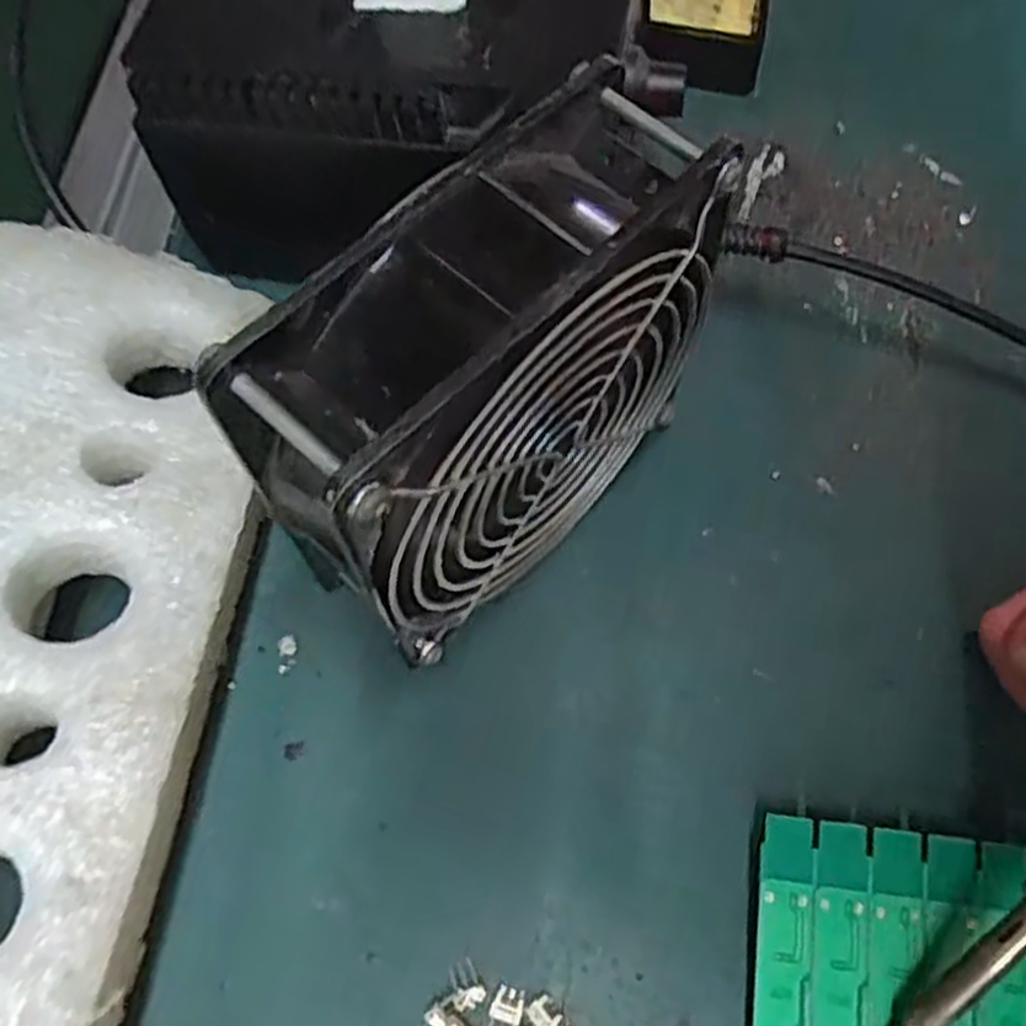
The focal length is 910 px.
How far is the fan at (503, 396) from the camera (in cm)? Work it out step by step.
Edges: (301, 545), (740, 144)
True size ≈ 15.0 cm
Size in the image = √((740 − 301)² + (545 − 144)²) = 595 px
Distance from the camera = focal length × true size / size in the image = 910 × 15.0 / 595 = 22.9 cm
